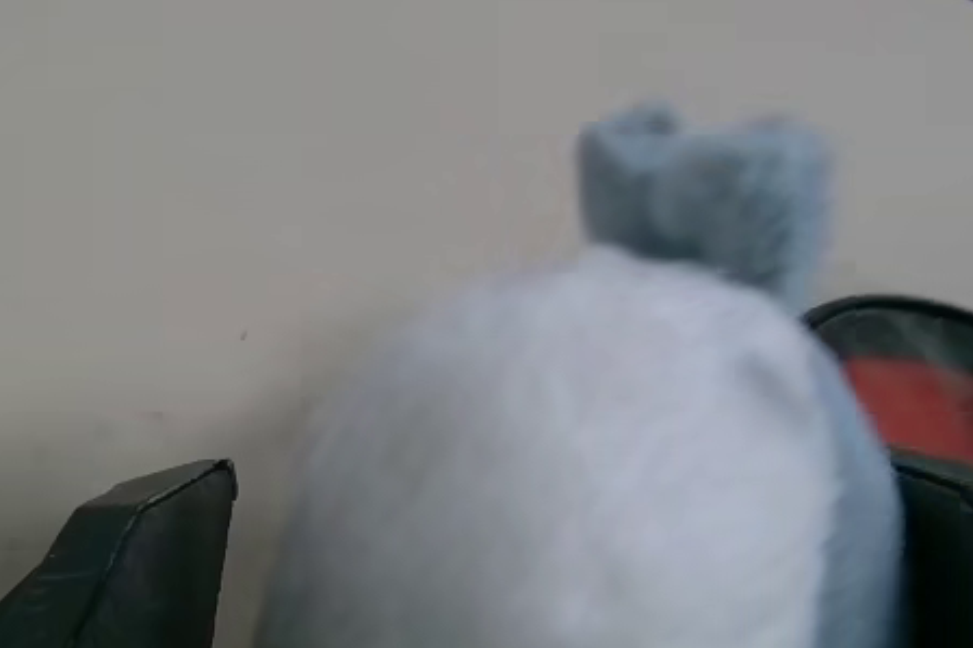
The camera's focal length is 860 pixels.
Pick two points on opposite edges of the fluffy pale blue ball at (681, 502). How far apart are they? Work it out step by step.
True size ≈ 5.6 cm
Endpoints: (295, 497), (900, 506)
Size in the image = √((900 − 295)² + (506 − 497)²) = 605 px
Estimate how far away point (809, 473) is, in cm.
7.0
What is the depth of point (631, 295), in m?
0.075
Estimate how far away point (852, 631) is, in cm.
7.2
